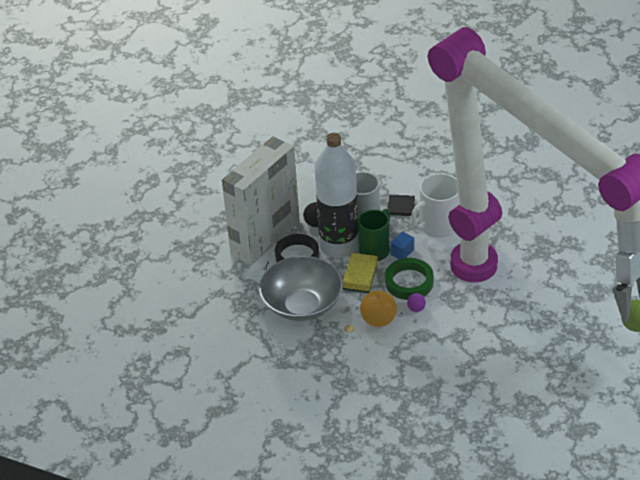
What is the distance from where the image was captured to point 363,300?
331.2cm

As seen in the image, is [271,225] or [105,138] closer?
[271,225]

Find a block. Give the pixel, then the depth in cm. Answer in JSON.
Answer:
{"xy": [402, 245], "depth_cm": 345.3}

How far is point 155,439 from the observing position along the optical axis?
314.7 centimetres

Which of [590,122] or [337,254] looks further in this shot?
[590,122]

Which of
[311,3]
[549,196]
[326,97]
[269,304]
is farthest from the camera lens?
[311,3]

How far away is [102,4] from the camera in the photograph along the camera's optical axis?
13.817 feet

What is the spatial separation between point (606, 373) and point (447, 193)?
57.6cm

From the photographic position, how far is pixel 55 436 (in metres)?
3.16

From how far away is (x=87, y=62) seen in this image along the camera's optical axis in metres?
4.03

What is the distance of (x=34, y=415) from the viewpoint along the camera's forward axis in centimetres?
320.6

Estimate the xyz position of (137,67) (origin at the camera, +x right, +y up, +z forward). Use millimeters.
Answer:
(-462, 437, 4010)

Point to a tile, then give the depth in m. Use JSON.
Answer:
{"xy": [401, 204], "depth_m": 3.588}

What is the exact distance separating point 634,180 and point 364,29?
1306 mm

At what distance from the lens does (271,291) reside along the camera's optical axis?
3.39 m

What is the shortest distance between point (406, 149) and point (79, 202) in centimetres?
77.4

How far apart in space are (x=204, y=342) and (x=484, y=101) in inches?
39.21

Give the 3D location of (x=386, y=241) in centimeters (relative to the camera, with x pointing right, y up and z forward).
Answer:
(14.5, -0.3, 345.1)

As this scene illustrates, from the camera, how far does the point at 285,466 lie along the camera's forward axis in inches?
121.43
